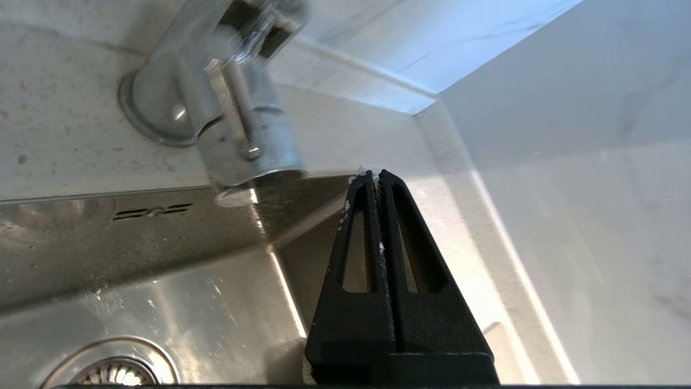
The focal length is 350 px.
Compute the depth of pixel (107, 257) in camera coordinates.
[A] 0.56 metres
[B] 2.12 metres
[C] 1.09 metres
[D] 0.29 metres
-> [D]
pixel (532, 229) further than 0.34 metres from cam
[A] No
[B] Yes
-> [B]
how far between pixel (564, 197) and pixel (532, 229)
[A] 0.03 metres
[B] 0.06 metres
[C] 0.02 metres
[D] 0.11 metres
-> [B]
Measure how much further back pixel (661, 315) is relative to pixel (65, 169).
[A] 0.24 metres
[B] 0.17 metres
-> [A]
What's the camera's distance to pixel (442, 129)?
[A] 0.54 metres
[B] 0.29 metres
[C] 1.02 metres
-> [A]
